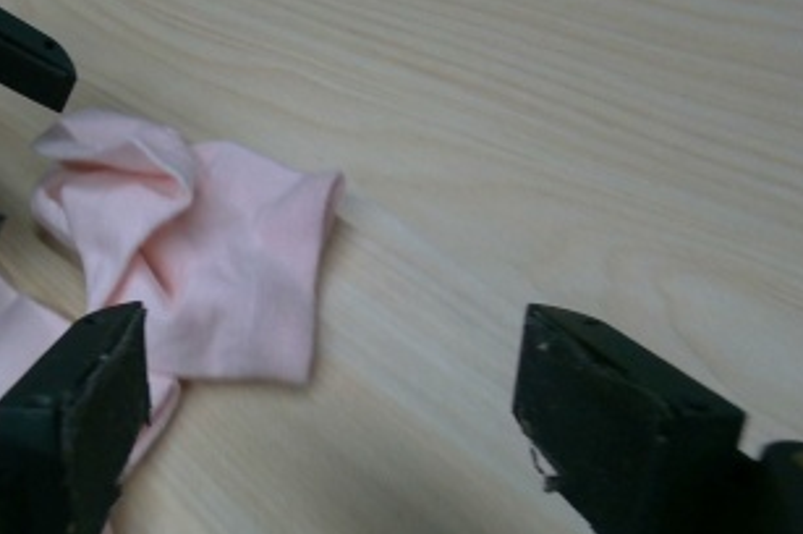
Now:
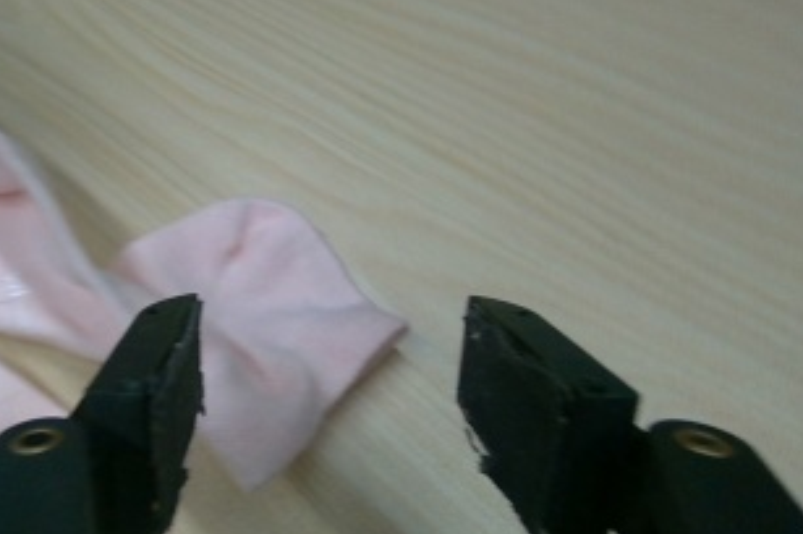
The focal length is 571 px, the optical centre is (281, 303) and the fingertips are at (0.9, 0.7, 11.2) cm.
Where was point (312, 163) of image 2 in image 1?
[306, 98]
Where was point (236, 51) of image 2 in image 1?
[229, 10]
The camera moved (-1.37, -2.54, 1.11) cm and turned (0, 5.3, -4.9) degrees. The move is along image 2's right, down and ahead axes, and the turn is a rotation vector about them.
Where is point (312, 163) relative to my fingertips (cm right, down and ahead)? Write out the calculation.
Same point in image 1: (306, 98)
Lens distortion: small
Without the rotation = (306, 98) rotated by (0, -5.3, 4.9) degrees = (271, 99)
Shift in y = 99 − 163 = -64 px
Pixels from centre = 99 − 303 = -204 px
Depth = (focal length × move down − pixels from centre × move ahead) / shift = (571 × (-2.54) − (-204) × 1.11) / (-64) = (-1450.34 − (-226.44)) / (-64) = -1223.9 / (-64) = 19.1 cm
Right of the camera = (x − centre x) × depth / focal length = (312 − 281) × 19.1 / 571 = 1.0 cm
Down from the camera = (y − centre y) × depth / focal length = (163 − 303) × 19.1 / 571 = -4.7 cm
Offset = (right, down, depth) − fingertips = (1.0, -4.7, 19.1) − (0.9, 0.7, 11.2) = (0.1, -5.4, 7.9) cm
Would closing now pinch that exact spot? no
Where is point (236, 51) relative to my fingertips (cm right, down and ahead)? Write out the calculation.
Same point in image 1: (229, 10)
Lens distortion: small
Without the rotation = (229, 10) rotated by (0, -5.3, 4.9) degrees = (201, 1)
Shift in y = 1 − 51 = -50 px
Pixels from centre = 1 − 303 = -302 px
Depth = (focal length × move down − pixels from centre × move ahead) / shift = (571 × (-2.54) − (-302) × 1.11) / (-50) = (-1450.34 − (-335.22)) / (-50) = -1115.12 / (-50) = 22.3 cm
Right of the camera = (x − centre x) × depth / focal length = (236 − 281) × 22.3 / 571 = -1.8 cm
Down from the camera = (y − centre y) × depth / focal length = (51 − 303) × 22.3 / 571 = -9.8 cm
Offset = (right, down, depth) − fingertips = (-1.8, -9.8, 22.3) − (0.9, 0.7, 11.2) = (-2.7, -10.5, 11.1) cm
Would closing now pinch that exact spot? no
